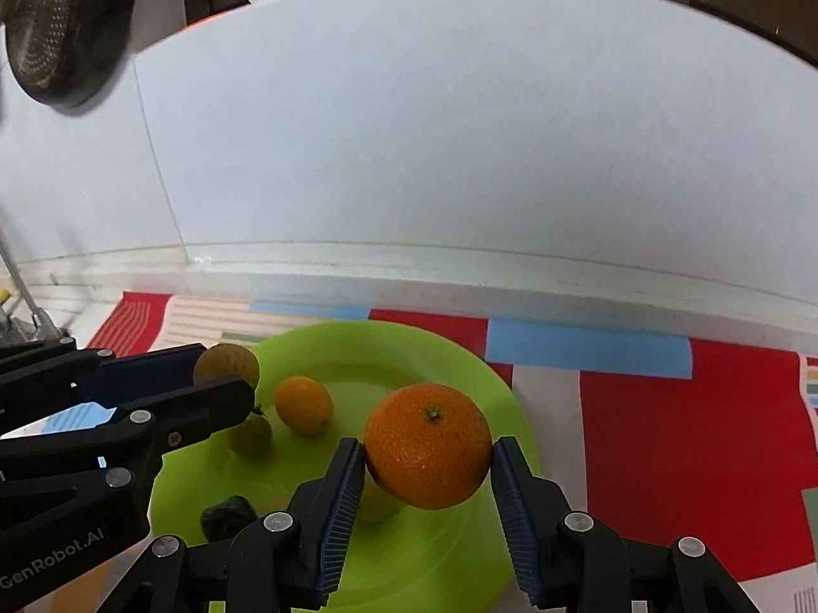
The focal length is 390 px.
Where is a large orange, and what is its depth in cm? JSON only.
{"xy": [428, 455], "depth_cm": 10.8}
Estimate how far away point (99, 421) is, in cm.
23.0
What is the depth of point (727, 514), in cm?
16.6
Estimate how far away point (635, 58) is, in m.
0.15
